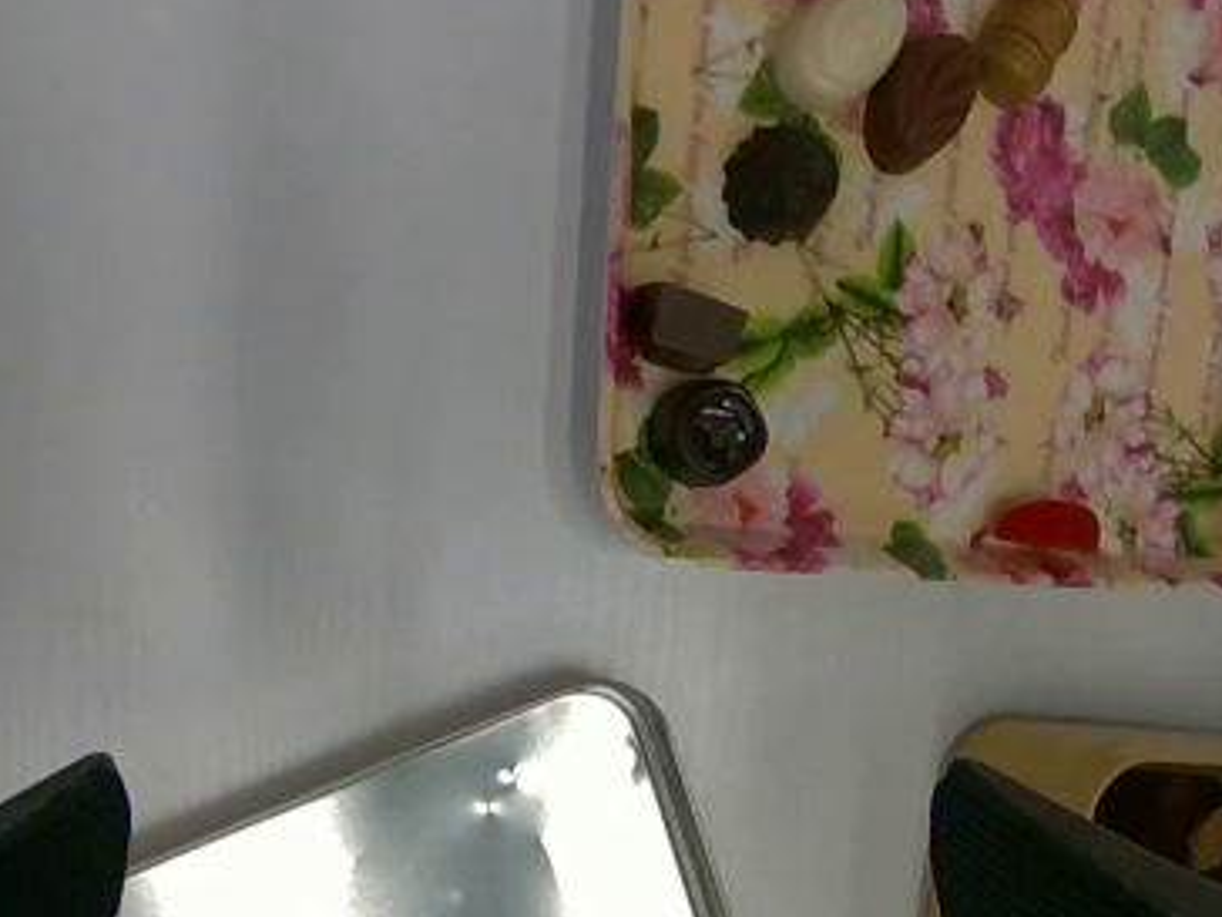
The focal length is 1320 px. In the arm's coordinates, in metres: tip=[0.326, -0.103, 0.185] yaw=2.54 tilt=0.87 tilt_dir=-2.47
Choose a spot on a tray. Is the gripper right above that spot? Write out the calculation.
Tray: pixel (1159, 196)
Where the gripper would land: (295, 674)
Gap right in the picture ≈ 0.246 m
Gap up in the picture ≈ 0.131 m
Picture right, in the arm's axes = (cos(yaw), sin(yaw)) = (cos(2.54), sin(2.54)) = (-0.824, 0.566)
Picture up, in the arm's axes = (-sin(yaw), cos(yaw)) = (-0.566, -0.824)
Move = gap right × picture right + gap up × picture up = 0.246 × (-0.824, 0.566) + 0.131 × (-0.566, -0.824) = (-0.277, 0.031) m
Goal = tip + move = (0.326, -0.103) + (-0.277, 0.031) = (0.049, -0.072) m
Distance to move = √((-0.277)² + 0.031²) = 0.279 m
Lined up (within 0.02 m)? 0.279 ≥ 0.02, so no
